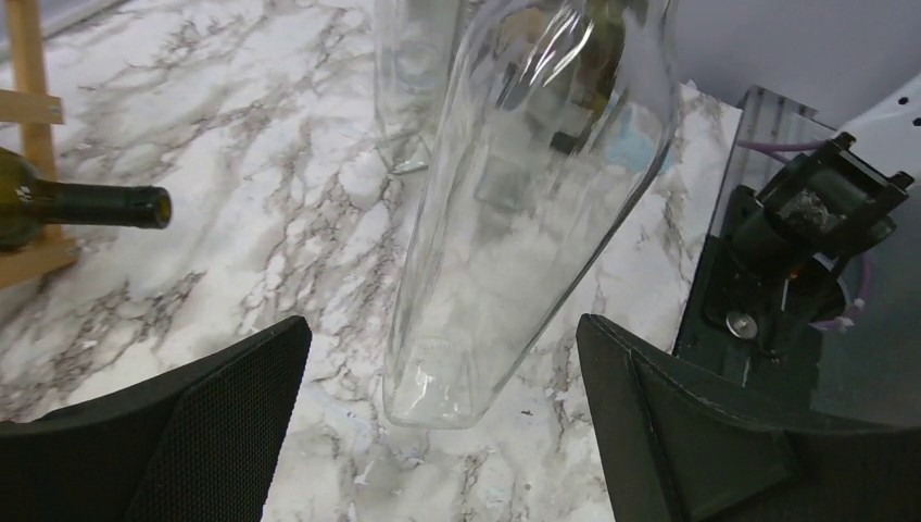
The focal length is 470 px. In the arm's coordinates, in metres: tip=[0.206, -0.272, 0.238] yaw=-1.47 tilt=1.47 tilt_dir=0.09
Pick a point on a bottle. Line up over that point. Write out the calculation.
Bottle: at (39, 201)
Going straight down, the gripper lands at: (406, 471)
Offset right in the picture: about -0.249 m
Offset up in the picture: about 0.138 m
Picture right, in the arm's axes = (cos(yaw), sin(yaw)) = (cos(-1.47), sin(-1.47)) = (0.101, -0.995)
Picture up, in the arm's axes = (-sin(yaw), cos(yaw)) = (0.995, 0.101)
Move = offset right * picture right + offset up * picture up = -0.249 * (0.101, -0.995) + 0.138 * (0.995, 0.101) = (0.112, 0.262) m
Goal = tip + move = (0.206, -0.272) + (0.112, 0.262) = (0.318, -0.010) m
Length of the move = sqrt(0.112^2 + 0.262^2) = 0.285 m
Already lined up (within 0.02 m)? 0.285 >= 0.02, so no
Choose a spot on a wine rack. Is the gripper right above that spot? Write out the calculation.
Wine rack: at (33, 109)
Going straight down, the gripper lands at: (406, 471)
Offset right in the picture: about -0.275 m
Offset up in the picture: about 0.205 m
Picture right, in the arm's axes = (cos(yaw), sin(yaw)) = (cos(-1.47), sin(-1.47)) = (0.101, -0.995)
Picture up, in the arm's axes = (-sin(yaw), cos(yaw)) = (0.995, 0.101)
Move = offset right * picture right + offset up * picture up = -0.275 * (0.101, -0.995) + 0.205 * (0.995, 0.101) = (0.176, 0.294) m
Goal = tip + move = (0.206, -0.272) + (0.176, 0.294) = (0.382, 0.022) m
Length of the move = sqrt(0.176^2 + 0.294^2) = 0.343 m
Lined up (within 0.02 m)? 0.343 >= 0.02, so no
